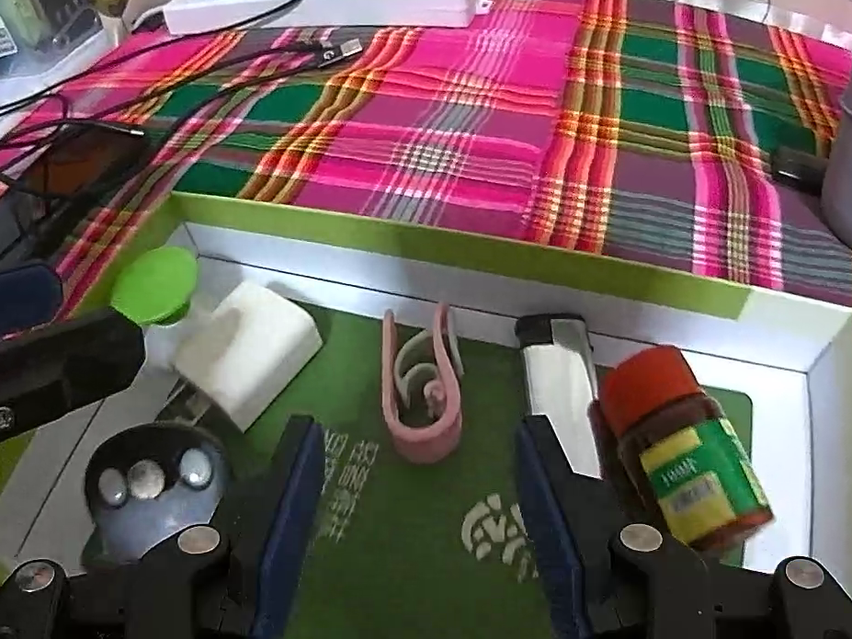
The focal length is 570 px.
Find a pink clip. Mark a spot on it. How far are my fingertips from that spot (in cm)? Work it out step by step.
Where the fingertips would meet: pixel (418, 444), depth ≈ 12.9 cm
Pink clip: pixel (425, 445), depth ≈ 14.5 cm
Ahead = object depth - fingertip depth = 14.5 - 12.9 = 1.6 cm
Right of the fingertips ≈ 0.2 cm
Down from the fingertips ≈ 0.5 cm
Distance = √(ahead² + right² + down²) = √(1.6² + 0.2² + 0.5²) = 1.7 cm
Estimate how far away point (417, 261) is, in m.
0.179
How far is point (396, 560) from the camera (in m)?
0.138
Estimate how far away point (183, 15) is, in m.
0.387
